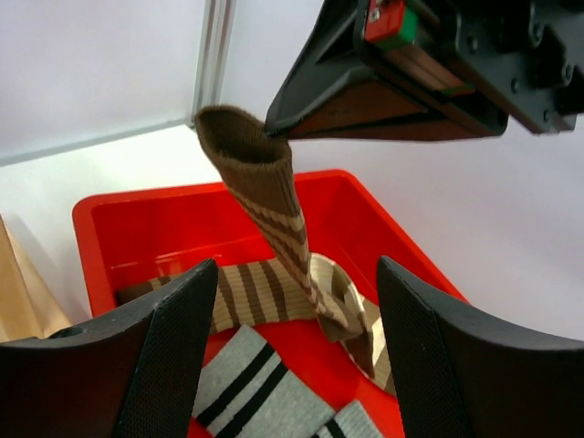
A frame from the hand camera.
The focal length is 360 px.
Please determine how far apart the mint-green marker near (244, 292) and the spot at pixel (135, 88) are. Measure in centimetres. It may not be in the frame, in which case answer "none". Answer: none
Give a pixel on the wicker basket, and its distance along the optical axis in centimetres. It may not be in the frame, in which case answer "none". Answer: none
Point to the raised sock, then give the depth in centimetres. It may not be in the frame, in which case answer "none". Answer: (274, 210), 15.4 cm
